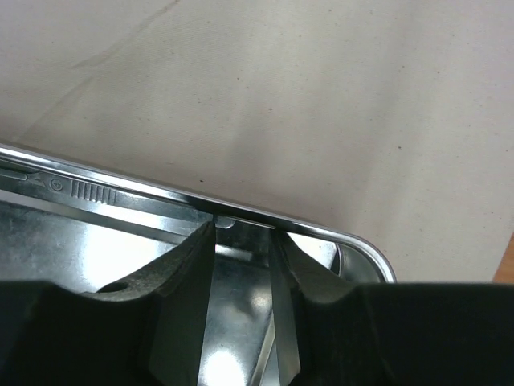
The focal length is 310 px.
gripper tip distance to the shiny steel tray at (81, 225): 3.2 inches
